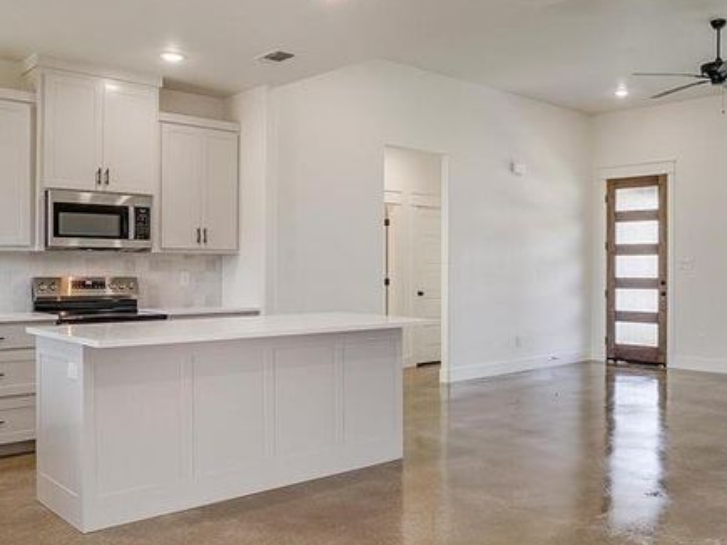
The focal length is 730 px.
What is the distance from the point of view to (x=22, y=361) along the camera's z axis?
16.9ft

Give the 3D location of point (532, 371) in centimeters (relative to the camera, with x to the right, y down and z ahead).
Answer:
(196, 114, 822)

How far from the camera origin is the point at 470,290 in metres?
7.83

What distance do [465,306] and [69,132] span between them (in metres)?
4.08

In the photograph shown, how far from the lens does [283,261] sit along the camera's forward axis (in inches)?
247

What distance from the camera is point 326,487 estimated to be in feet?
13.5

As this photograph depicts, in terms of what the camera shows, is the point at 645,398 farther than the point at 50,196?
Yes

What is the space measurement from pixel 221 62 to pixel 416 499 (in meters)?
3.43

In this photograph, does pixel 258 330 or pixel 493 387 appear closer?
pixel 258 330

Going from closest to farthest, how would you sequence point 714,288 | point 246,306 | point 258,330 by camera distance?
1. point 258,330
2. point 246,306
3. point 714,288

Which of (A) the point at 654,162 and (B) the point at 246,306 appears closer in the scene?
(B) the point at 246,306

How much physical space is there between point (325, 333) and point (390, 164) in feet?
16.6

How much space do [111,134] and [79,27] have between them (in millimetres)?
1031

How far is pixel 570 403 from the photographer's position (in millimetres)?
6296

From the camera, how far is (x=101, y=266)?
6.03m

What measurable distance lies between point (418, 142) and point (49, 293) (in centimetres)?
357

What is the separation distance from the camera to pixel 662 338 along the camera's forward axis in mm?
8444

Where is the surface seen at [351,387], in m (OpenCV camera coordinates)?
(-0.05, 0.68, 4.42)

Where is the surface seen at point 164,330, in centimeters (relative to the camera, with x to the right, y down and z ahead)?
(-100, 30, 398)

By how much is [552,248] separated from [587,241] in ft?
2.35

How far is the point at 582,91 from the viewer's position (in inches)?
311

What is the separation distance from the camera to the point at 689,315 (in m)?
8.17

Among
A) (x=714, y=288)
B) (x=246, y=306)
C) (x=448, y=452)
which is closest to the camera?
(x=448, y=452)
